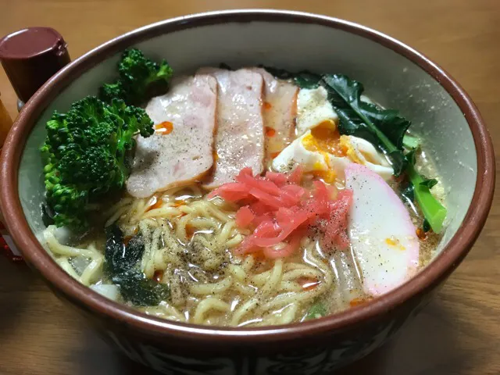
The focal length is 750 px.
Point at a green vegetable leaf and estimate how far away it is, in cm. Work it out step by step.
Pixel: (367, 118)
Opposite edges: (323, 75), (405, 159)
Span in the image = √((405 - 323)² + (159 - 75)²) = 117 px
Physical span ≈ 5.2 cm
Distance = focal length · physical span / span in the image = 750 · 5.2 / 117 = 33.3 cm
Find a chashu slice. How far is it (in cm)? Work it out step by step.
Pixel: (176, 137)
Opposite edges: (147, 196), (206, 74)
Span in the image = √((206 - 147)² + (196 - 74)²) = 136 px
Physical span ≈ 5.9 cm
Distance = focal length · physical span / span in the image = 750 · 5.9 / 136 = 32.5 cm
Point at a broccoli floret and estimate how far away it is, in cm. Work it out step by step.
Pixel: (89, 155)
Opposite edges: (53, 218), (119, 101)
Span in the image = √((119 - 53)² + (218 - 101)²) = 134 px
Physical span ≈ 5.2 cm
Distance = focal length · physical span / span in the image = 750 · 5.2 / 134 = 29.1 cm
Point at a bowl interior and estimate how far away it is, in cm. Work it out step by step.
Pixel: (293, 55)
Opposite edges: (62, 90), (452, 99)
Span in the image = √((452 - 62)² + (99 - 90)²) = 390 px
Physical span ≈ 17.7 cm
Distance = focal length · physical span / span in the image = 750 · 17.7 / 390 = 34.0 cm
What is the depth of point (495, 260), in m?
0.31
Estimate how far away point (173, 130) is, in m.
0.33
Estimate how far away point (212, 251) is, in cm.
28.7
